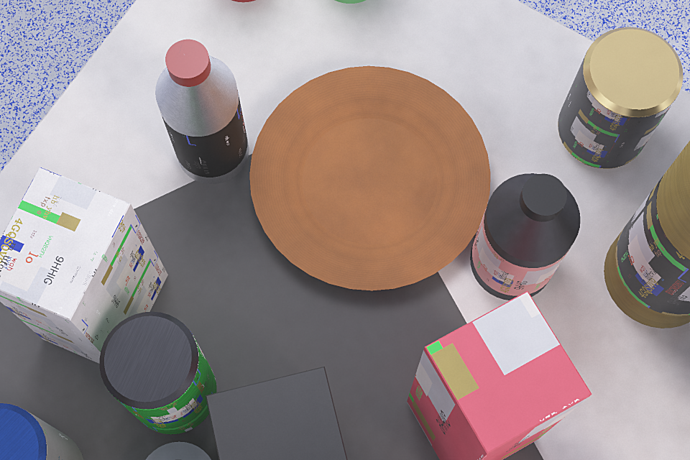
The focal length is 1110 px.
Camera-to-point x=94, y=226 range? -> About 716 millimetres
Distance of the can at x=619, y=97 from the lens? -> About 808 millimetres
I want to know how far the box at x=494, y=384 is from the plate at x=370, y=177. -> About 287 millimetres
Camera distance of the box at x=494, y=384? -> About 657 millimetres
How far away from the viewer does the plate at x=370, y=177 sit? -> About 901 millimetres
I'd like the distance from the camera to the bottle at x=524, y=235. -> About 762 millimetres
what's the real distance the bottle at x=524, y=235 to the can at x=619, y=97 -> About 135 millimetres
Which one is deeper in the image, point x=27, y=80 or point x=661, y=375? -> Point x=27, y=80
